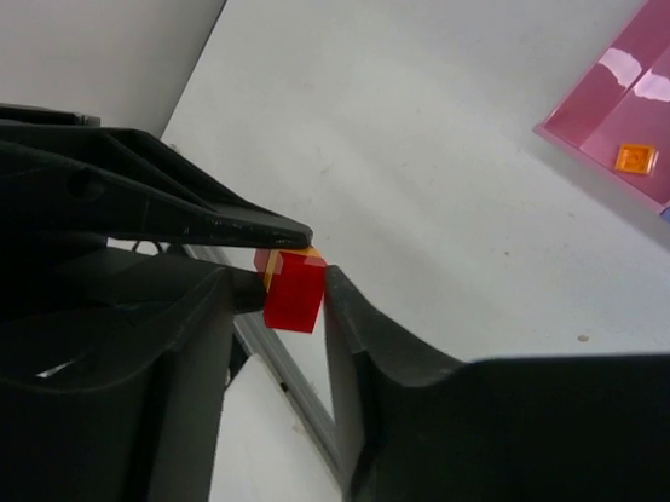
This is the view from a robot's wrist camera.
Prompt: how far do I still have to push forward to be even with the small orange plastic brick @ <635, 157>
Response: 12.3 centimeters

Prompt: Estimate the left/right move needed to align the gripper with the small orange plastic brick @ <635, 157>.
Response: Right: 20.7 centimeters

